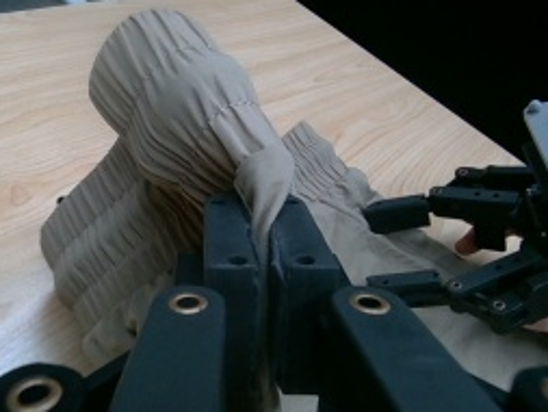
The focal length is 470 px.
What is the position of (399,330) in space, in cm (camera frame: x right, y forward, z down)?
(1.7, 6.8, 1.7)

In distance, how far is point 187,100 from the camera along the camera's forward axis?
0.362 feet

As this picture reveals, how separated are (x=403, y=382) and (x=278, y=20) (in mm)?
512

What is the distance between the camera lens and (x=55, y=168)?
0.884 feet

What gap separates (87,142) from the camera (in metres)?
0.294

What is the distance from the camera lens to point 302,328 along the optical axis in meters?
0.083

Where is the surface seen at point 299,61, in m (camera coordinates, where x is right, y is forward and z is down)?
(0.024, 0.473, -0.143)

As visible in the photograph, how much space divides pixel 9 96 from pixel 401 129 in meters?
0.335

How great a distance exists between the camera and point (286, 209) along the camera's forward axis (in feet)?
0.350

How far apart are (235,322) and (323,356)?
0.051 ft

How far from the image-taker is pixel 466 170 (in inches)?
12.49

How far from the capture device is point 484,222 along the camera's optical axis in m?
0.307

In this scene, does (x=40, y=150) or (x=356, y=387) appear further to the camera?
(x=40, y=150)

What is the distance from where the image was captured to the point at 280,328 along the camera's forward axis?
84mm

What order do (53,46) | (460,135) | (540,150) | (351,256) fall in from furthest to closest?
(460,135)
(53,46)
(351,256)
(540,150)

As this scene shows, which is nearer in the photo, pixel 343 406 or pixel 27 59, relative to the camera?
pixel 343 406

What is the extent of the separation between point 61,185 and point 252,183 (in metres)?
0.200

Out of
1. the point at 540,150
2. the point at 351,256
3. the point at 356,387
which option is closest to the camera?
the point at 356,387

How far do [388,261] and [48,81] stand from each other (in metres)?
0.266

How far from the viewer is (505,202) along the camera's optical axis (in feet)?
0.963

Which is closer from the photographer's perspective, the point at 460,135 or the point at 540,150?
the point at 540,150

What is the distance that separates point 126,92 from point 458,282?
20.7 cm

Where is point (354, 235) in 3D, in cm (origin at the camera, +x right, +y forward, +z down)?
(5.1, 31.8, 1.9)
